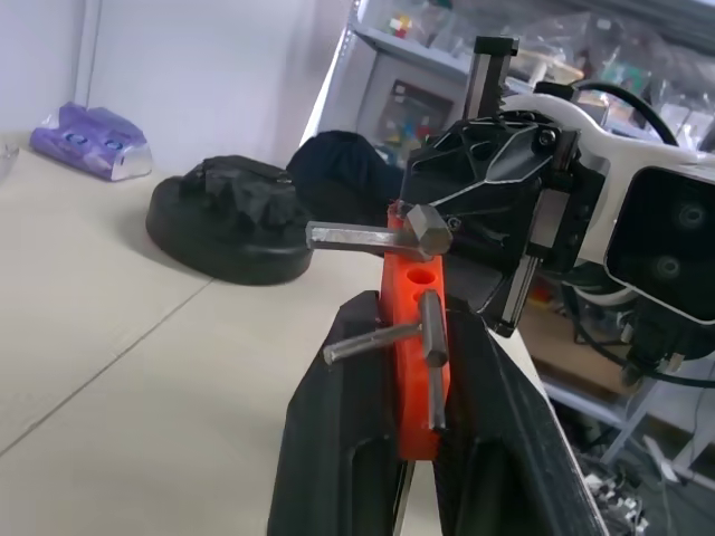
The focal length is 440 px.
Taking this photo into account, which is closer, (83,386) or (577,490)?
(577,490)

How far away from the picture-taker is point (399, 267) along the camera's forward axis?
0.246 ft

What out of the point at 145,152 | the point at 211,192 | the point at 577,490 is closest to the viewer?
the point at 577,490

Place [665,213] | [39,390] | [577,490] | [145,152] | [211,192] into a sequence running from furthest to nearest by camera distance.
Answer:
[145,152], [211,192], [39,390], [665,213], [577,490]

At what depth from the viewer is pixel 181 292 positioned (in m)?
0.40

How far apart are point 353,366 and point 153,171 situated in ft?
2.12

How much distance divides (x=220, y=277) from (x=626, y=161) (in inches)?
14.65

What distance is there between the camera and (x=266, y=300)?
1.441ft

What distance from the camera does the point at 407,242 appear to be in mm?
75

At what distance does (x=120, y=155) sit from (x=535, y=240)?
54.3 centimetres

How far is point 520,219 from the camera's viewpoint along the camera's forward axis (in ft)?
0.47

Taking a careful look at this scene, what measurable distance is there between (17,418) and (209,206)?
0.26 m

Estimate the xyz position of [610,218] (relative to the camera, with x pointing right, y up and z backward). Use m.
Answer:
(0.084, 0.018, -0.143)

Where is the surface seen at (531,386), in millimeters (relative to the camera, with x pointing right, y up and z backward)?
(27, -18, -67)

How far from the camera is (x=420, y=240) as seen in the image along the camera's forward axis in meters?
0.07

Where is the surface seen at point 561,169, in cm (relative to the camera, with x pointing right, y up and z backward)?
(6.7, 3.3, -14.2)

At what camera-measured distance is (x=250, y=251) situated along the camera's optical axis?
436 mm

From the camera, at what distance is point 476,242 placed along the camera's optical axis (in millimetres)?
150

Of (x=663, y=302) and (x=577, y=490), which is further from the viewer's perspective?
(x=663, y=302)

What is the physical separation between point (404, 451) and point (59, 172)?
58.8 centimetres

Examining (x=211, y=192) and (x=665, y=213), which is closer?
(x=665, y=213)

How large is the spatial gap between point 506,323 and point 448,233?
0.339ft

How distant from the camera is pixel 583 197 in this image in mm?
144
